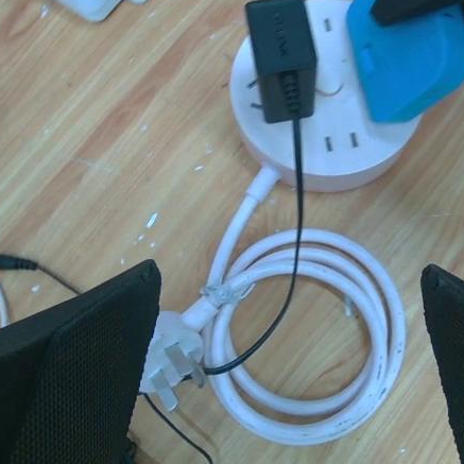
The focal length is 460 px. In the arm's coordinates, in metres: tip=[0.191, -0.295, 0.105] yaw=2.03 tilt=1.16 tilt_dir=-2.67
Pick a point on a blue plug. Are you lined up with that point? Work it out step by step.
Blue plug: pixel (412, 54)
Going straight down, the gripper lands at: (294, 300)
Offset right in the picture ≈ 0.050 m
Offset up in the picture ≈ 0.096 m
Picture right, in the arm's axes = (cos(yaw), sin(yaw)) = (cos(2.03), sin(2.03)) = (-0.443, 0.896)
Picture up, in the arm's axes = (-sin(yaw), cos(yaw)) = (-0.896, -0.443)
Move = offset right · picture right + offset up · picture up = 0.050 · (-0.443, 0.896) + 0.096 · (-0.896, -0.443) = (-0.108, 0.002) m
Target = tip + move = (0.191, -0.295) + (-0.108, 0.002) = (0.083, -0.293) m
Length of the move = √((-0.108)² + 0.002²) = 0.108 m
Lined up (within 0.02 m)? 0.108 ≥ 0.02, so no
